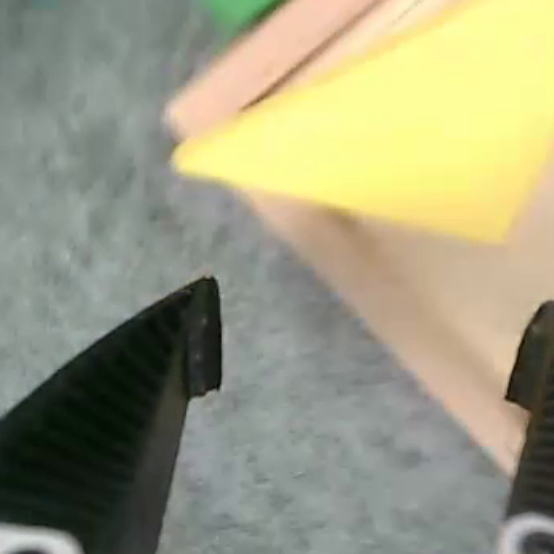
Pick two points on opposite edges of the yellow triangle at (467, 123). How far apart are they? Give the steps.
Actual span ≈ 4.5 cm
Endpoints: (417, 23), (514, 217)
Span in pixels = √((514 - 417)² + (217 - 23)²) = 217 px
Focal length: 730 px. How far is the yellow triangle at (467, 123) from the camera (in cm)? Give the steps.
Depth = focal length · actual span / span in pixels = 730 · 4.5 / 217 = 15.1 cm
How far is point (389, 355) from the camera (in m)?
0.17
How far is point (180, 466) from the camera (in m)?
0.19
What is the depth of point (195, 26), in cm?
14.4
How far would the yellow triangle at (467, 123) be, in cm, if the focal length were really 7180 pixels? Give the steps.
Depth = focal length · actual span / span in pixels = 7180 · 4.5 / 217 = 148.9 cm
